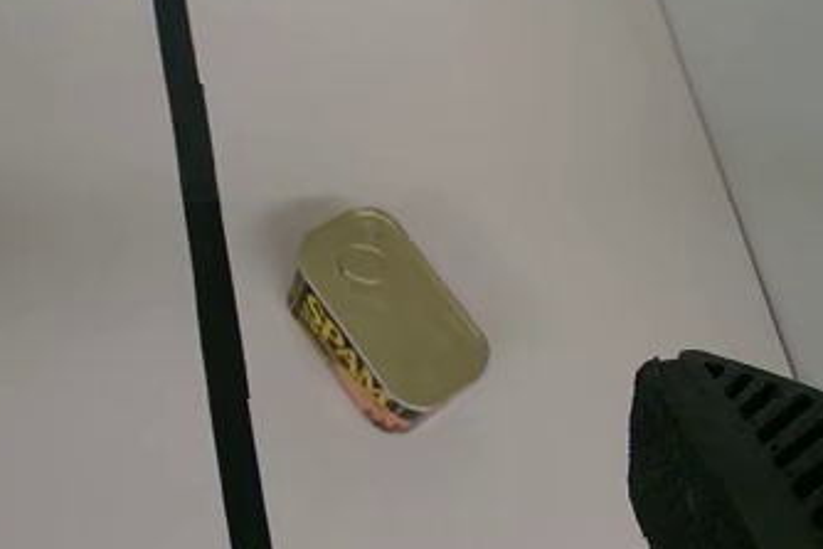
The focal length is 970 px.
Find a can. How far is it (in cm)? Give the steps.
Pixel: (400, 343)
Edge pixels: (314, 229), (444, 403)
Size in pixels = √((444 − 314)² + (403 − 229)²) = 217 px
Real size ≈ 10.1 cm
Depth = focal length × real size / size in pixels = 970 × 10.1 / 217 = 45.1 cm
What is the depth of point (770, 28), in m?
0.54
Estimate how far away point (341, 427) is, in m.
0.47
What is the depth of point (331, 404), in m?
0.47
